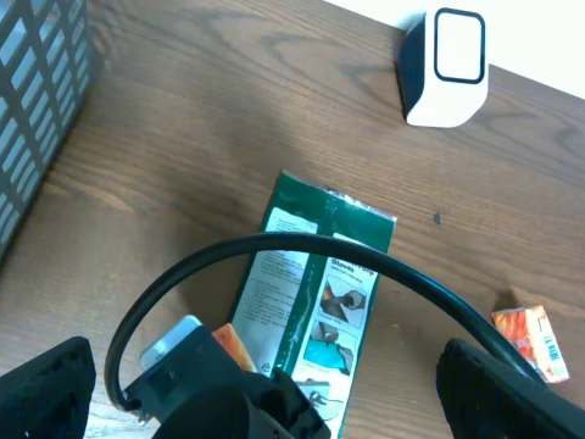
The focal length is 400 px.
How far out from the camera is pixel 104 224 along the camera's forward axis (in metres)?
0.367

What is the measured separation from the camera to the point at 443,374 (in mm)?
97

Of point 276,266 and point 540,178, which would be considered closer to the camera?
point 276,266

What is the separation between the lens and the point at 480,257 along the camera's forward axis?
0.491 meters

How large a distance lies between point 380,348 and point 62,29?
39.9 cm

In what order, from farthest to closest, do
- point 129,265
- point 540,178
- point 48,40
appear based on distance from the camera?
point 540,178 → point 129,265 → point 48,40

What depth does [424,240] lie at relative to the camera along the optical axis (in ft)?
1.553

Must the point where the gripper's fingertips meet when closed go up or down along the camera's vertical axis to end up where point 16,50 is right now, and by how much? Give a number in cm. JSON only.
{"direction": "up", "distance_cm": 13.3}

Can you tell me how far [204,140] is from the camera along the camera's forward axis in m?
0.424

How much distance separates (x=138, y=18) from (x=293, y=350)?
404 mm

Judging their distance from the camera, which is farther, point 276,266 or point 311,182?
point 311,182

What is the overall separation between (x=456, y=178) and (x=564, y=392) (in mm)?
274

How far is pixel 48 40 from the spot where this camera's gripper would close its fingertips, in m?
0.271

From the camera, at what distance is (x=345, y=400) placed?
0.381m

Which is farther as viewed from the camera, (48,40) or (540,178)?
(540,178)

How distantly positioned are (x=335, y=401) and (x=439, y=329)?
0.484 feet

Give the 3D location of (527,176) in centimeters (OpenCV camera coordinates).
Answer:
(31.6, -5.8, 55.5)

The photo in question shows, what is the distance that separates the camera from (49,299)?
0.335 metres

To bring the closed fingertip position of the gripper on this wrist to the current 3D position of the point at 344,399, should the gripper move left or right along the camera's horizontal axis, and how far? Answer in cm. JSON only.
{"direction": "right", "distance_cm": 5.7}

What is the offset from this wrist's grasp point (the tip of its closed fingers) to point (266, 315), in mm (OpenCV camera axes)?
(-18, 59, 287)

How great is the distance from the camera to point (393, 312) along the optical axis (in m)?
0.434

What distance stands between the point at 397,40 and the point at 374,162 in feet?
0.651

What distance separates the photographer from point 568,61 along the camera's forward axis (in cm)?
58.3

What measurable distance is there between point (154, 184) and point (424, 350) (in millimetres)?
334

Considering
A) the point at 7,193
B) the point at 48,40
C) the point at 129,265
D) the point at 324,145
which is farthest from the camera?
the point at 324,145

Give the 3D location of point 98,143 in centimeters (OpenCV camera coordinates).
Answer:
(-19.8, -7.7, 38.8)

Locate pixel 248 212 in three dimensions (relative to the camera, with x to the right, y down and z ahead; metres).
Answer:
(-0.047, -0.007, 0.416)
